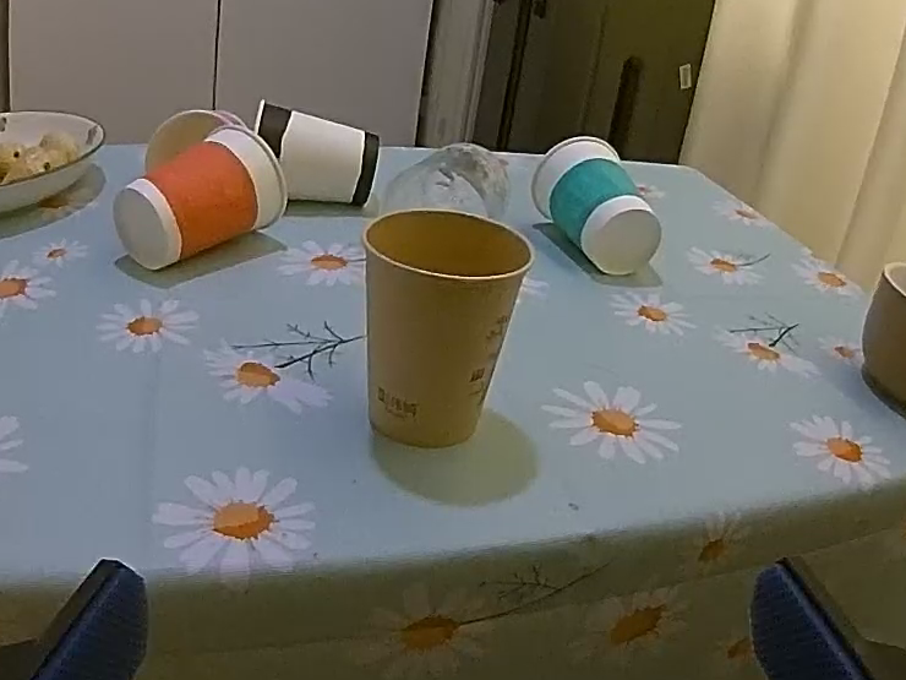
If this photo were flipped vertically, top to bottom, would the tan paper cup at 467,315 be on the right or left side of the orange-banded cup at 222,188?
right
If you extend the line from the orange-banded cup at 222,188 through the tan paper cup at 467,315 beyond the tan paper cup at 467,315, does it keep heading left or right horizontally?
right
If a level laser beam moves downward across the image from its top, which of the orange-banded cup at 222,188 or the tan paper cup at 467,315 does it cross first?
the orange-banded cup
